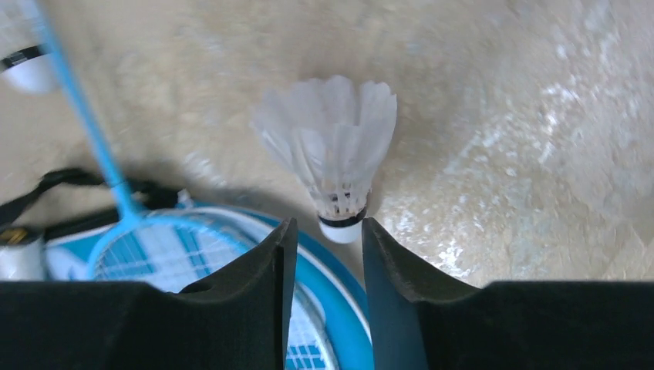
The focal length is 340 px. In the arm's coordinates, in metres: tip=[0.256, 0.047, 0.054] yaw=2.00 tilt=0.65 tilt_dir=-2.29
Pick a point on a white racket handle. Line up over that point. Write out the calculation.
White racket handle: pixel (21, 240)
Spot straight below the gripper: (344, 205)
Offset right in the image ~ -0.247 m
Offset up in the image ~ -0.050 m
Image right, in the arm's axes = (cos(yaw), sin(yaw)) = (cos(2.00), sin(2.00)) = (-0.416, 0.909)
Image up, in the arm's axes = (-sin(yaw), cos(yaw)) = (-0.909, -0.416)
Move = offset right * image right + offset up * image up = -0.247 * (-0.416, 0.909) + (-0.050) * (-0.909, -0.416) = (0.148, -0.204) m
New position = tip + move = (0.256, 0.047) + (0.148, -0.204) = (0.404, -0.157) m
Length of the move = sqrt(0.148**2 + (-0.204)**2) = 0.252 m
Lined up to begin with (within 0.02 m)? 0.252 >= 0.02, so no
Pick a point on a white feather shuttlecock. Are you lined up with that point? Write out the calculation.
White feather shuttlecock: pixel (28, 72)
Spot straight below the gripper: (344, 205)
Offset right in the image ~ -0.198 m
Offset up in the image ~ 0.067 m
Image right, in the arm's axes = (cos(yaw), sin(yaw)) = (cos(2.00), sin(2.00)) = (-0.416, 0.909)
Image up, in the arm's axes = (-sin(yaw), cos(yaw)) = (-0.909, -0.416)
Move = offset right * image right + offset up * image up = -0.198 * (-0.416, 0.909) + 0.067 * (-0.909, -0.416) = (0.021, -0.208) m
New position = tip + move = (0.256, 0.047) + (0.021, -0.208) = (0.277, -0.161) m
Length of the move = sqrt(0.021**2 + (-0.208)**2) = 0.209 m
Lined up (within 0.02 m)? 0.209 >= 0.02, so no
